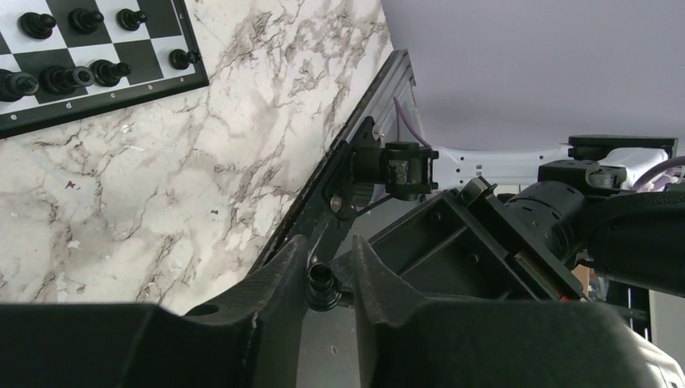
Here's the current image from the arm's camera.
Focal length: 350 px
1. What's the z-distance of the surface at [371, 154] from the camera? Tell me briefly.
Somewhere near 0.582 meters.
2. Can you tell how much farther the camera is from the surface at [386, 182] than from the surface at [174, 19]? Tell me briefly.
Just about 0.255 meters.
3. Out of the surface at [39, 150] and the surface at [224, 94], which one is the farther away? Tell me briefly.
The surface at [224, 94].
